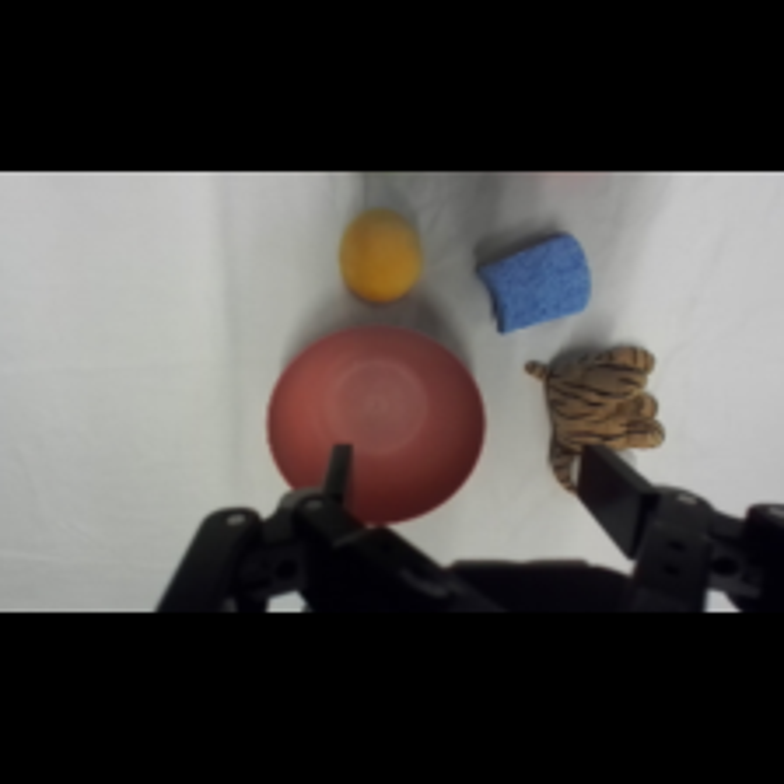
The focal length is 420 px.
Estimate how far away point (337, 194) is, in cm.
34.0
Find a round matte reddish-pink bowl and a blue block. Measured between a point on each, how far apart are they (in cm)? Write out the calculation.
Round matte reddish-pink bowl: at (411, 414), depth ≈ 39.7 cm
Blue block: at (547, 281), depth ≈ 32.5 cm
Offset in the image plane ≈ 14.6 cm
Depth offset = 39.7 − 32.5 = 7.2 cm
Straight-line distance = √(offset in the image plane² + depth offset²) = √(14.6² + 7.2²) = 16.3 cm
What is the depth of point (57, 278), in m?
0.357
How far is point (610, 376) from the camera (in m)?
0.325
